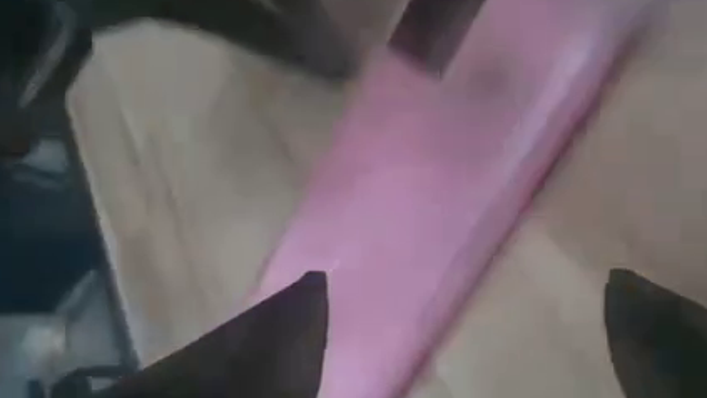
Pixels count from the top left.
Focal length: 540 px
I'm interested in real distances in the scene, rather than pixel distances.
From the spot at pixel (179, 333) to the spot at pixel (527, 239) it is 17 cm.
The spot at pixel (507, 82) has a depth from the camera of 14 cm.
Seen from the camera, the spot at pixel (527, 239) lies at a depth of 14 cm.
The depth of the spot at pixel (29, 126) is 18 cm.
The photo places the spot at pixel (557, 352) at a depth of 13 cm.
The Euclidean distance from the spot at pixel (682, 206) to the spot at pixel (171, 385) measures 11 cm.
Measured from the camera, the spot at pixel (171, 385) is 6 cm away.
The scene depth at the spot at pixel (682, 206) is 11 cm.
